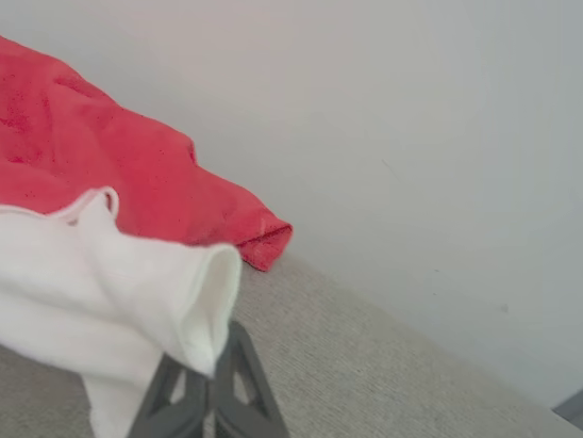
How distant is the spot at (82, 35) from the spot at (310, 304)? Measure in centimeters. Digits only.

33.1

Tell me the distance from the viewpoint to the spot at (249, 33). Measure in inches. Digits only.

16.8

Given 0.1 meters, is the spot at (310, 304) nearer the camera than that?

No.

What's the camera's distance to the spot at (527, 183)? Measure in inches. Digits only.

16.9

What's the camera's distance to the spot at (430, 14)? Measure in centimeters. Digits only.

38.5

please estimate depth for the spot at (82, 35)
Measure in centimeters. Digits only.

46.9

